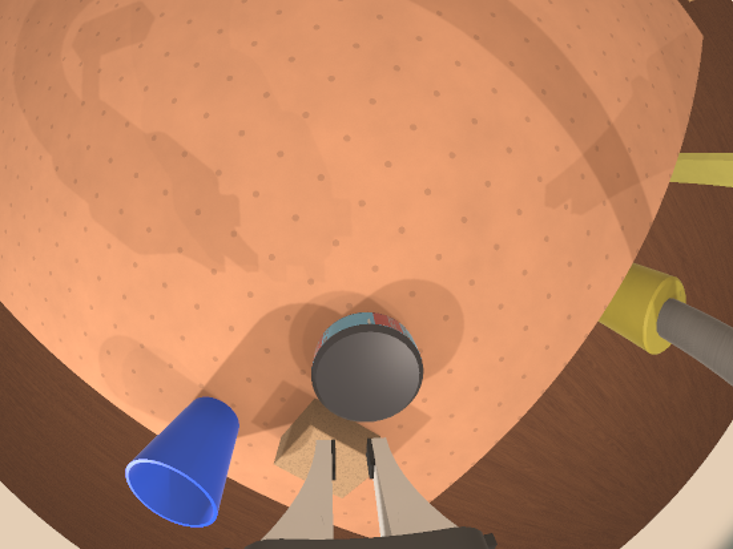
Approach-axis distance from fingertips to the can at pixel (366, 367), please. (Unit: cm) 8.8
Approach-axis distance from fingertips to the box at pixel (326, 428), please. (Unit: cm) 9.2
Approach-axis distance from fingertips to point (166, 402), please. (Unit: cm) 13.6
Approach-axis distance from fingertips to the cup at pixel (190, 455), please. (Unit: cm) 4.7
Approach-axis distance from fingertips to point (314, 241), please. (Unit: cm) 12.5
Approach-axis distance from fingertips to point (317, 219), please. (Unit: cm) 12.5
